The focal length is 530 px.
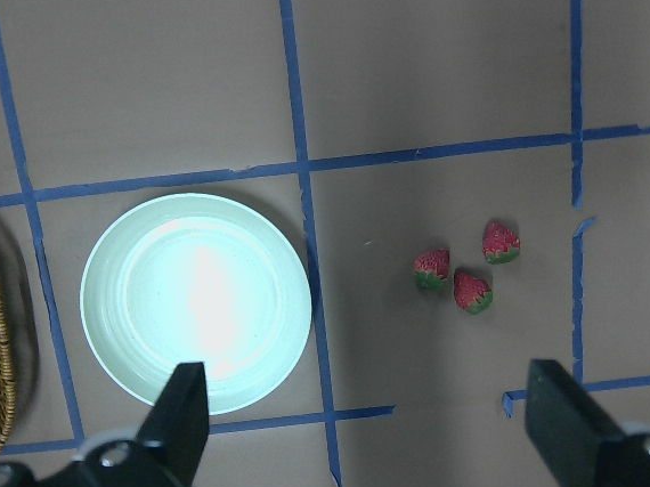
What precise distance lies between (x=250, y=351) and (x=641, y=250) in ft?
1.201

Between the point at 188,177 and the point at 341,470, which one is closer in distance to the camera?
the point at 188,177

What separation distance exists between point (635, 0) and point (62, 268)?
1.767 feet

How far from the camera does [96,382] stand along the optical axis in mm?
492

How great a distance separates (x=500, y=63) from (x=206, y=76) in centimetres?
24.4

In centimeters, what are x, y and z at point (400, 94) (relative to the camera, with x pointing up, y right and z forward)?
(12.6, 6.4, 44.9)

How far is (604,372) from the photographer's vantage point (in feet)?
1.652

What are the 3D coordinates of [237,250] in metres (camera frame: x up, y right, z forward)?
(-0.006, -0.076, 0.463)

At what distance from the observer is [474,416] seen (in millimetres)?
509

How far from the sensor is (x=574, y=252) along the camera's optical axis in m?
0.480

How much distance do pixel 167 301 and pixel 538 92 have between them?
0.368m

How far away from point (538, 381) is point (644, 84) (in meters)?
0.421

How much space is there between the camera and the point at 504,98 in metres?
0.452

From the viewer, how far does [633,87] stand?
17.84 inches

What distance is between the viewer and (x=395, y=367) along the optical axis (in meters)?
0.497

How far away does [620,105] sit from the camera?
1.496 ft

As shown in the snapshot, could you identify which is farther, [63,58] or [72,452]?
[72,452]

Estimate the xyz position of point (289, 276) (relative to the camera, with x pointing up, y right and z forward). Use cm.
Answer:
(-2.9, -3.1, 46.1)

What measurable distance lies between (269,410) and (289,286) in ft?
0.416

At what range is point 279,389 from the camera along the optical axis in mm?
498

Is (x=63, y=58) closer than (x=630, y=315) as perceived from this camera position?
Yes
